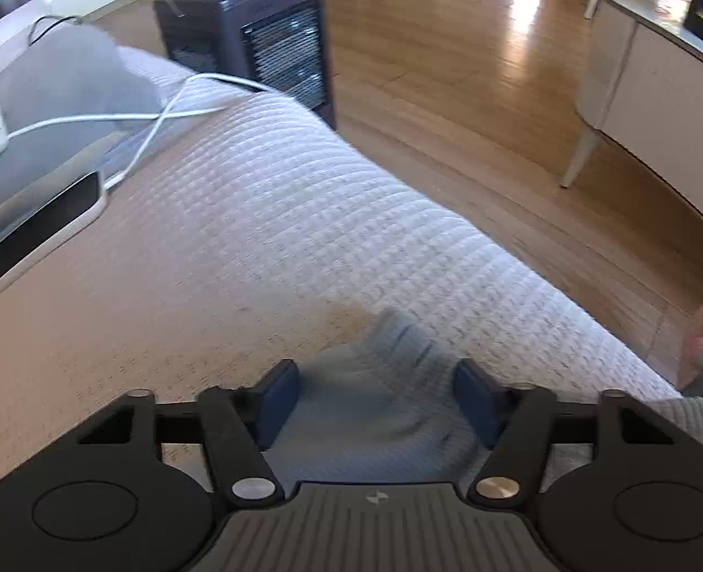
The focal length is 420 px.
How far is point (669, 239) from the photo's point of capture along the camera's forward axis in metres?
0.709

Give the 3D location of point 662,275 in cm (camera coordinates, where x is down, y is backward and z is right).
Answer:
(-1.4, -66.0, 61.9)

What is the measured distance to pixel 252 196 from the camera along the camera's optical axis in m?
0.225

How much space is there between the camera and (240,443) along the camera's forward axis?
0.076 metres

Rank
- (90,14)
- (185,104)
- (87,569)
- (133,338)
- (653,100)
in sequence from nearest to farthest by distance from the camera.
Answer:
(87,569)
(133,338)
(185,104)
(653,100)
(90,14)

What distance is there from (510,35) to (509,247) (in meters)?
1.105

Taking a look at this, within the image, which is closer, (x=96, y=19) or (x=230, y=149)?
(x=230, y=149)

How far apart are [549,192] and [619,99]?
0.927 feet

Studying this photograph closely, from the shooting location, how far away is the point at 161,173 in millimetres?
248

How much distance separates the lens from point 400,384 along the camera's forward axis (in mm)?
157

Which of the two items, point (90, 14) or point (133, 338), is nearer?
point (133, 338)

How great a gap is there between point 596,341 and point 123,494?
23.0 centimetres

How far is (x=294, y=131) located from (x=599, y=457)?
27.0 centimetres

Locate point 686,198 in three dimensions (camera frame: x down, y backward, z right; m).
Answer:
(-0.142, -0.520, 0.561)

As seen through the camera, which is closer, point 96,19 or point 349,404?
point 349,404

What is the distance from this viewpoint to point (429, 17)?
4.632ft

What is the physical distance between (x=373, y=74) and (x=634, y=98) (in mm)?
789

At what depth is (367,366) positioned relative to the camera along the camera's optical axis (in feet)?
0.528

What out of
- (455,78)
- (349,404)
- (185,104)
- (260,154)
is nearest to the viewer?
(349,404)

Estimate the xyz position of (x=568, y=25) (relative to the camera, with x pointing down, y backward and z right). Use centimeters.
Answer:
(-117.7, -142.5, 97.4)

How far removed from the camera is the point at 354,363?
0.162 metres

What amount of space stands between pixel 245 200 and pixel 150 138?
0.413ft

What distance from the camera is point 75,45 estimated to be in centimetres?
31.2
